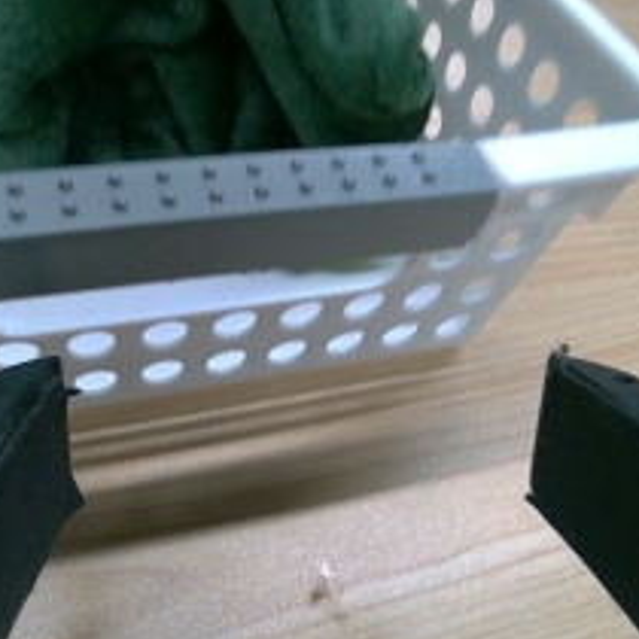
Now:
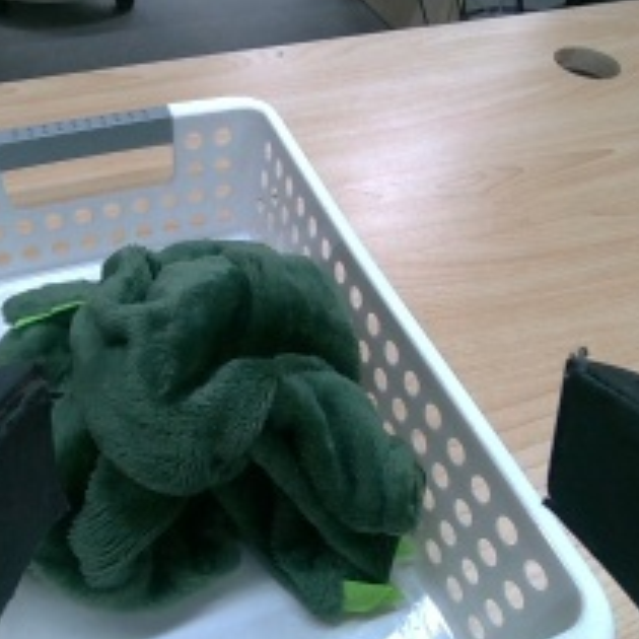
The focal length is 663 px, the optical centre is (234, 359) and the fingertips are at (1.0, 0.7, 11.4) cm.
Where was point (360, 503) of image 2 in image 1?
[349, 56]
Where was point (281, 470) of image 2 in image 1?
[248, 1]
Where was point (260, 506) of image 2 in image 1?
[221, 99]
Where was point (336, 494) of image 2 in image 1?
[317, 42]
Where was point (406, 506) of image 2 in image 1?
[410, 60]
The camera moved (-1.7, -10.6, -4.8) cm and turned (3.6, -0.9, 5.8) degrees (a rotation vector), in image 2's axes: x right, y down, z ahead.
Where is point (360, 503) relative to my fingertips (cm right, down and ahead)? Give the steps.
Match in image 1: (349, 56)
Lens distortion: small
Corrected for the turn = (349, 56) rotated by (-3.6, 0.9, -5.8) degrees = (328, 94)
Disparity in y = 94 - 503 = -409 px
Pixels from centre = 94 - 359 = -265 px
Depth = (focal length * move down - pixels from centre * move ahead) / disparity = (663 * (-10.6) - (-265) * (-4.8)) / (-409) = (-7027.8 - 1272) / (-409) = -8299.8 / (-409) = 20.3 cm
Right of the camera = (x - centre x) * depth / focal length = (360 - 234) * 20.3 / 663 = 3.9 cm
Down from the camera = (y - centre y) * depth / focal length = (503 - 359) * 20.3 / 663 = 4.4 cm
Offset = (right, down, depth) - fingertips = (3.9, 4.4, 20.3) - (1.0, 0.7, 11.4) = (2.9, 3.7, 8.9) cm
Would closing now pinch that exact spot? no
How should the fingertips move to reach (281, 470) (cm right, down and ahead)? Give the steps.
Match in image 1: (248, 1)
Lens distortion: small
Corrected for the turn = (248, 1) rotated by (-3.6, 0.9, -5.8) degrees = (225, 53)
Disparity in y = 53 - 470 = -417 px
Pixels from centre = 53 - 359 = -306 px
Depth = (focal length * move down - pixels from centre * move ahead) / disparity = (663 * (-10.6) - (-306) * (-4.8)) / (-417) = (-7027.8 - 1468.8) / (-417) = -8496.6 / (-417) = 20.4 cm
Right of the camera = (x - centre x) * depth / focal length = (281 - 234) * 20.4 / 663 = 1.4 cm
Down from the camera = (y - centre y) * depth / focal length = (470 - 359) * 20.4 / 663 = 3.4 cm
Offset = (right, down, depth) - fingertips = (1.4, 3.4, 20.4) - (1.0, 0.7, 11.4) = (0.4, 2.7, 9.0) cm
Would closing now pinch that exact spot? no
